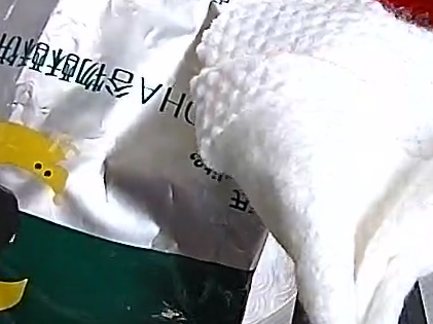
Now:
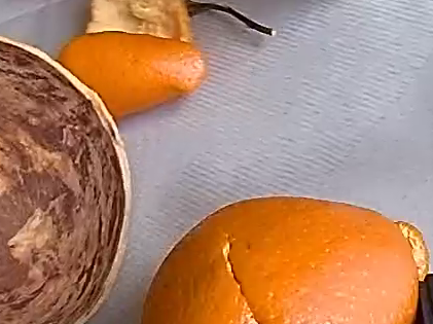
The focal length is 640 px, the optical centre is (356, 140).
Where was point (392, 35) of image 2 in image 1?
out of view
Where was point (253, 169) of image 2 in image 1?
out of view
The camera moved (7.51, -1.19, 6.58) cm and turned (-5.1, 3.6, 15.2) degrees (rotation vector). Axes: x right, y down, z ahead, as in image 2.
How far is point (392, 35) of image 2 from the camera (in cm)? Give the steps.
Match in image 1: out of view, so can't triangulate
Depth ≈ 19.2 cm
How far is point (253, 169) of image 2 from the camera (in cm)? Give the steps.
Match in image 1: out of view, so can't triangulate
Depth ≈ 18.9 cm
